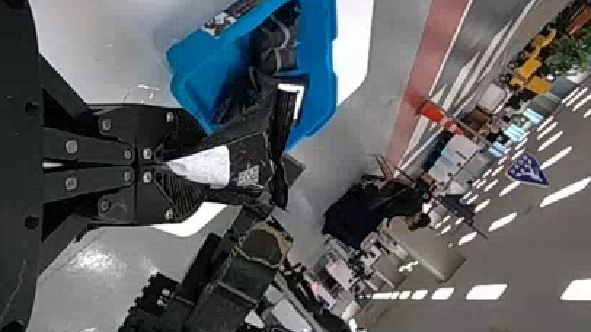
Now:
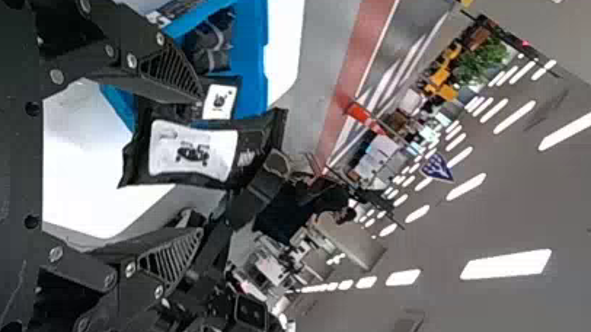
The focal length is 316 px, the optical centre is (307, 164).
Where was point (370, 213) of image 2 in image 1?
[446, 219]
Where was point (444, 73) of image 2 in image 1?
[535, 63]
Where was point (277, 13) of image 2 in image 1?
[345, 7]
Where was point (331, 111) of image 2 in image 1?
[402, 111]
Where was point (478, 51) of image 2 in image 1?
[579, 35]
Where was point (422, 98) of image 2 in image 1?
[507, 93]
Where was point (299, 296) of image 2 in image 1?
[369, 302]
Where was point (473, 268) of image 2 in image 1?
[578, 288]
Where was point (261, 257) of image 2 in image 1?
[331, 259]
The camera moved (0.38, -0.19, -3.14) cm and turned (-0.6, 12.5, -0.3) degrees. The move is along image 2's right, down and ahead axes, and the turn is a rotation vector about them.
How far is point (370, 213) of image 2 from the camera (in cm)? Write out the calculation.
In image 1: (446, 219)
Lens distortion: small
Without the rotation = (446, 219) rotated by (0.6, -12.5, 0.3) degrees = (369, 213)
Disparity in x = 369 − 370 = -1 px, too small to triangulate
Estimated depth ≈ 890.0 cm
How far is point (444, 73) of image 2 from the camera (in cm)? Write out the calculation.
In image 1: (535, 63)
Lens distortion: small
Without the rotation = (535, 63) rotated by (0.6, -12.5, 0.3) degrees = (444, 72)
Disparity in y = 72 − 73 = -1 px, too small to triangulate
Estimated depth ≈ 961.1 cm
